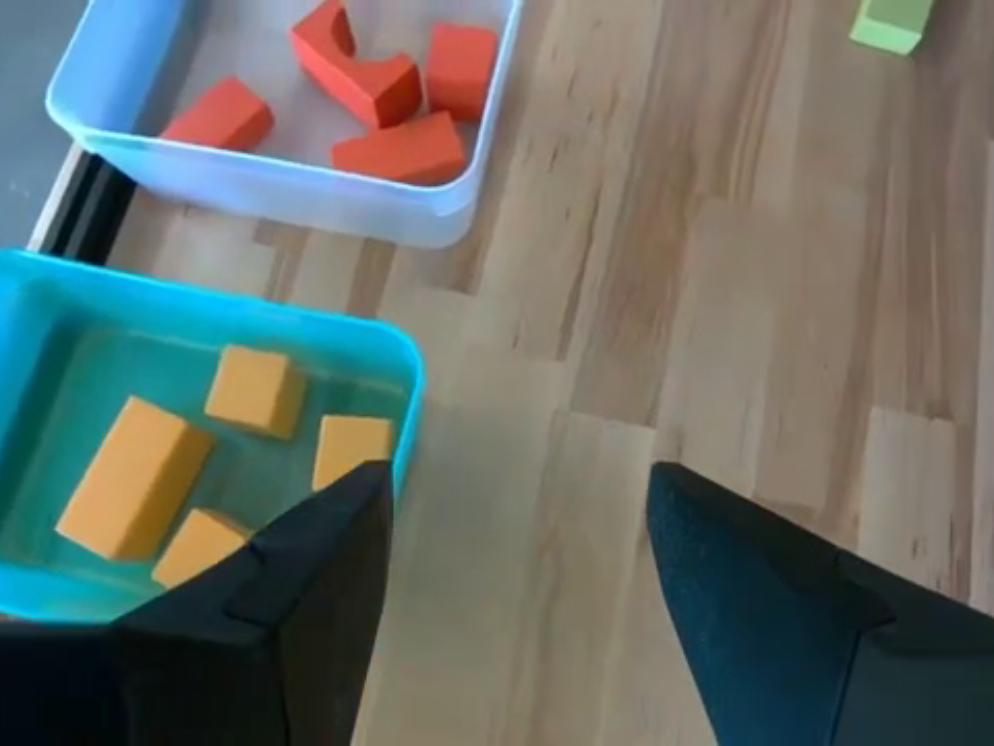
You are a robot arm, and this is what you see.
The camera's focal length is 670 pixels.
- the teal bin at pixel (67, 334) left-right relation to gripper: Left
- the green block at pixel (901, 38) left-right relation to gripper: Right
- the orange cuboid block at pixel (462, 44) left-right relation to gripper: Left
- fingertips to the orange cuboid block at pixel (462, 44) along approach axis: 253 mm
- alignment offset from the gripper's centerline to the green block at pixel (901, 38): Right by 202 mm, up by 102 mm
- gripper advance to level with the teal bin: 198 mm
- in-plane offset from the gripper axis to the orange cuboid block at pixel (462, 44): Left by 15 mm, up by 96 mm
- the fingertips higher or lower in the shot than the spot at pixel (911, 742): Higher
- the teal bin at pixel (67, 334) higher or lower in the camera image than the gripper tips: Higher
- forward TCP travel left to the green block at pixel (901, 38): 269 mm
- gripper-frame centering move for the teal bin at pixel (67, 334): Left by 197 mm, down by 30 mm
